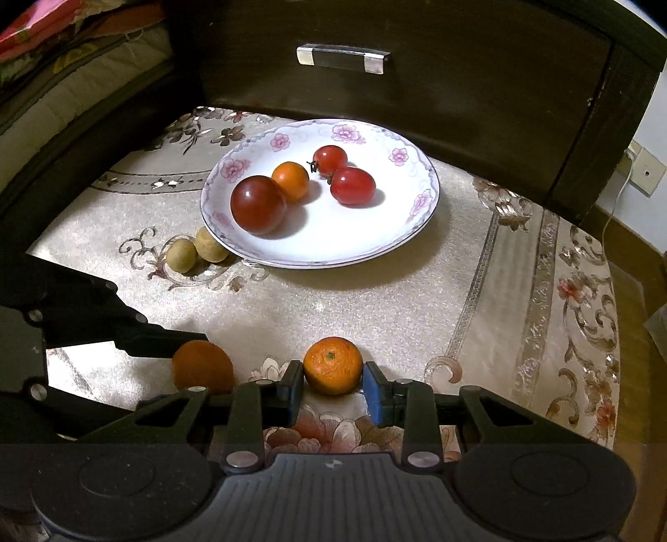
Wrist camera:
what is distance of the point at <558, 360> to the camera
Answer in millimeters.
Approximately 166 mm
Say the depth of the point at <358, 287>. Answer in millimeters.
Approximately 203 mm
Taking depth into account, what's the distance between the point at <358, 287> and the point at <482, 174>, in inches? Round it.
Approximately 7 in
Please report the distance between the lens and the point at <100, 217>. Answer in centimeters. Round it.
Approximately 25 cm
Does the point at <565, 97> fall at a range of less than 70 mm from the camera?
No
